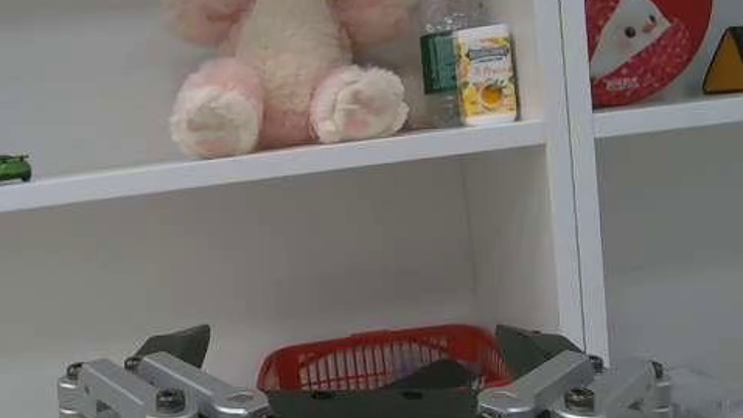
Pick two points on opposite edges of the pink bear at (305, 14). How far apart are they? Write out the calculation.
True size ≈ 22.6 cm
Endpoints: (173, 26), (416, 4)
Size in the image = √((416 − 173)² + (26 − 4)²) = 244 px
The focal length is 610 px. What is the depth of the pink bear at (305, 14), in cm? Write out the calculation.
Distance = focal length × true size / size in the image = 610 × 22.6 / 244 = 56.5 cm
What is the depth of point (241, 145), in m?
0.483
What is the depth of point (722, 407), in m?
0.621
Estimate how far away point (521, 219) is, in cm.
53.7
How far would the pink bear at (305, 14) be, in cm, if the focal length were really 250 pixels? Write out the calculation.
Distance = focal length × true size / size in the image = 250 × 22.6 / 244 = 23.2 cm
